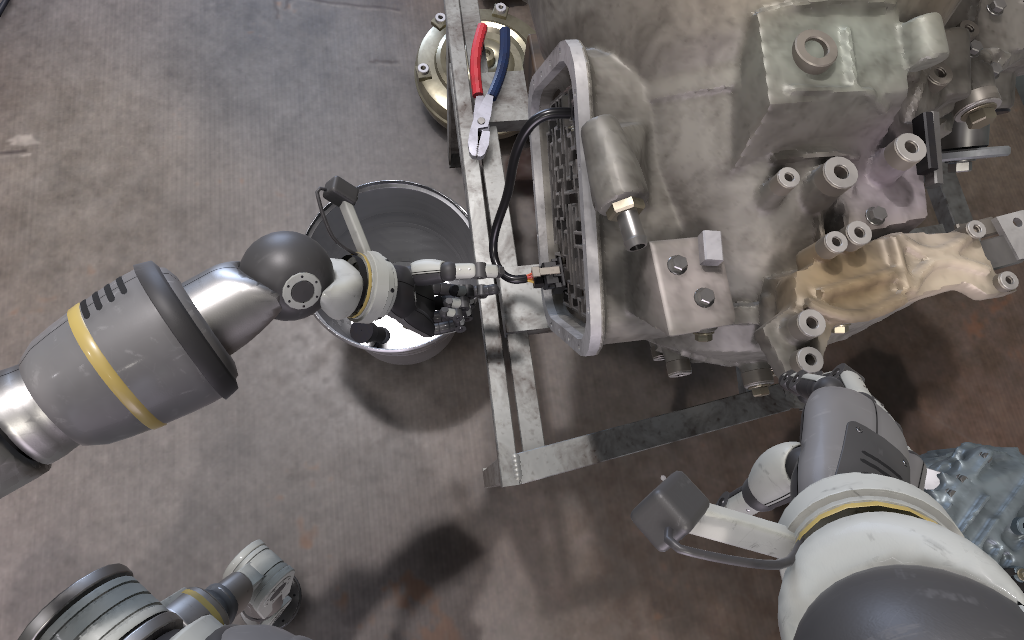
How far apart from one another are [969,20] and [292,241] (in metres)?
0.598

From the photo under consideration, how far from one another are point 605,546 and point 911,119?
833 mm

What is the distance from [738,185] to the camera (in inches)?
18.09

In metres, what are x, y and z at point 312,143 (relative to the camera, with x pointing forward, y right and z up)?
(1.249, -0.409, 0.362)

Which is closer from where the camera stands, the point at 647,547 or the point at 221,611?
the point at 221,611

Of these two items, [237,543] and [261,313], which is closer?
[261,313]

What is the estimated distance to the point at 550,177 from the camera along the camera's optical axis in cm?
64.1

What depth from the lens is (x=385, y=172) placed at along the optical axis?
1246 millimetres

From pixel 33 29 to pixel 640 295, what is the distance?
1466 millimetres

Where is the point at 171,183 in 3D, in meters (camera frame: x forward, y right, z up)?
(1.195, -0.668, 0.268)

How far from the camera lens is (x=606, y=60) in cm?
47.1

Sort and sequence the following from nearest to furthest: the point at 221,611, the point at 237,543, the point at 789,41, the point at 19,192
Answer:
the point at 789,41 → the point at 221,611 → the point at 237,543 → the point at 19,192

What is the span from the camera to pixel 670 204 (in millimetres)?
487

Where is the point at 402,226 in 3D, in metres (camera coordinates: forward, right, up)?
(1.071, -0.192, 0.164)

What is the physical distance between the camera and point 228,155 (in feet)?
4.014

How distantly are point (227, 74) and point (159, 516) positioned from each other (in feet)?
2.888

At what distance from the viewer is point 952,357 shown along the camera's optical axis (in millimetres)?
1249

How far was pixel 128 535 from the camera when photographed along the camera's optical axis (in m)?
1.015

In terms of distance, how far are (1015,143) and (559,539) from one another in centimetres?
139.3

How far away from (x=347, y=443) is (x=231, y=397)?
0.224 meters

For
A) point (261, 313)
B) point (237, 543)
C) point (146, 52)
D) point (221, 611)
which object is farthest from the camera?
point (146, 52)

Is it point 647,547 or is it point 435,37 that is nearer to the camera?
point 647,547

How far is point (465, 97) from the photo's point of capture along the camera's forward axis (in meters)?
0.790
